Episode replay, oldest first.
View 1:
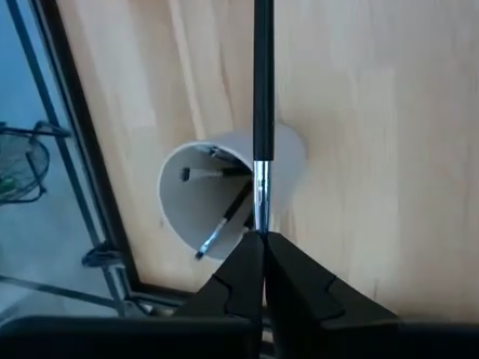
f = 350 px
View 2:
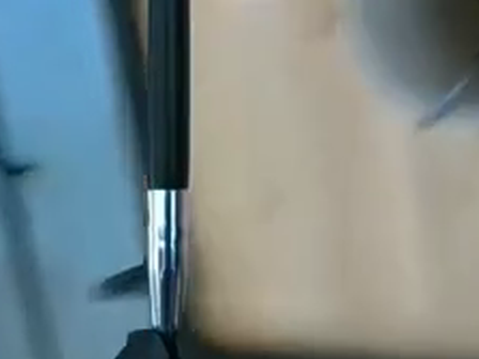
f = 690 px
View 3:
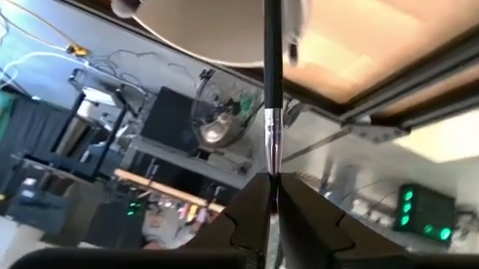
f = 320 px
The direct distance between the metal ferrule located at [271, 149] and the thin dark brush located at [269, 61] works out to 2.8 centimetres.
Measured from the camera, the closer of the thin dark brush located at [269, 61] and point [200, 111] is the thin dark brush located at [269, 61].
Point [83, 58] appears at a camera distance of 281.2 centimetres.
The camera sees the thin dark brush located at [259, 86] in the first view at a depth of 10.3 centimetres.
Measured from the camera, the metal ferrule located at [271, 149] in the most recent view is 10.2 centimetres away.
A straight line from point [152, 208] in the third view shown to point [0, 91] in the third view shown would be 313.1 centimetres long.
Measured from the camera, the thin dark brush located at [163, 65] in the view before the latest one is 10.3 centimetres away.
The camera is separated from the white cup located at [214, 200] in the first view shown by 26.7 centimetres.
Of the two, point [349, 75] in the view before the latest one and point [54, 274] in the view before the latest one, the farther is point [54, 274] in the view before the latest one.
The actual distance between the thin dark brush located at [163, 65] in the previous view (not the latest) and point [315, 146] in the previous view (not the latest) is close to 32.4 centimetres.
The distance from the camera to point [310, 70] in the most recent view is 35.8 centimetres.
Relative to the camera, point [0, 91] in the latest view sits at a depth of 443.0 centimetres.
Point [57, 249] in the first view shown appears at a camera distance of 213.7 centimetres.
